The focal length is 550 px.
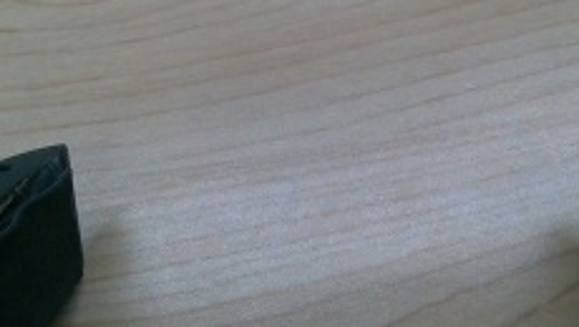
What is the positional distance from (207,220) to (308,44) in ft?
0.143

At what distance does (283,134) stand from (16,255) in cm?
5.4

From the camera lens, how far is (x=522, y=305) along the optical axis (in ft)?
0.310

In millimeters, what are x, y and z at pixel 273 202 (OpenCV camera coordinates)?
(-3, 7, 103)

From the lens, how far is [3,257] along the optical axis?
67 millimetres

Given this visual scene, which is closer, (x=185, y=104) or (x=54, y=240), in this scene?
(x=54, y=240)

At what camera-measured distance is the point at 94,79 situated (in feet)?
0.374

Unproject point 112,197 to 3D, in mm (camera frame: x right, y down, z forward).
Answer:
(-34, 6, 103)

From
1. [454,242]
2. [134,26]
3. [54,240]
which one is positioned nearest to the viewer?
[54,240]

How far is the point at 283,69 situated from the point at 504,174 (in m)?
0.049

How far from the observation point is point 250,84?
4.45 inches

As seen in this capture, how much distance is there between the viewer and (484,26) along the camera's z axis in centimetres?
11.9

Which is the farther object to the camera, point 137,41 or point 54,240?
point 137,41

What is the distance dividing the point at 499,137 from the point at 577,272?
2.9 cm

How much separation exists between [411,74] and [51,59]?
76 millimetres

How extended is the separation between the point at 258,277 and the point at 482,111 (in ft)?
0.182

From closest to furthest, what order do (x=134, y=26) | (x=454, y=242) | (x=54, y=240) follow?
(x=54, y=240), (x=454, y=242), (x=134, y=26)

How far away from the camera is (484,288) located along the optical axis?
96 millimetres

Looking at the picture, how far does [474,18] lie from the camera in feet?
0.392

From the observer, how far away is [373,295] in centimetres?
9.6

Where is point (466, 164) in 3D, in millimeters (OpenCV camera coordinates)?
(34, 0, 105)

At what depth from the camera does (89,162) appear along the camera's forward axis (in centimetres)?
10.7

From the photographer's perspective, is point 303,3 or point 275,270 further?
point 303,3
